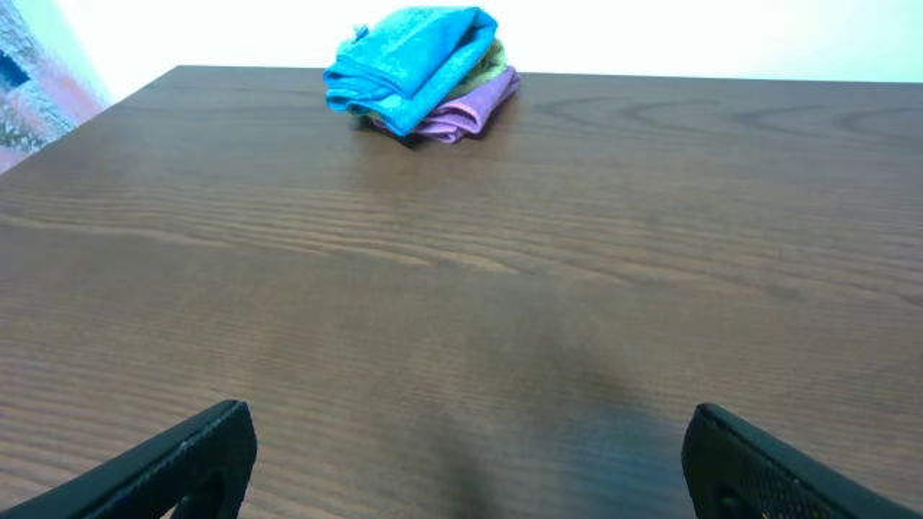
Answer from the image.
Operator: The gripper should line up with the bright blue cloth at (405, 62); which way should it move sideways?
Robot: left
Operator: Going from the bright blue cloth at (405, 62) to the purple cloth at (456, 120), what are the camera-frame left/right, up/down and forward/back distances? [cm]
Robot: 4.3 cm right / 3.7 cm down / 4.2 cm forward
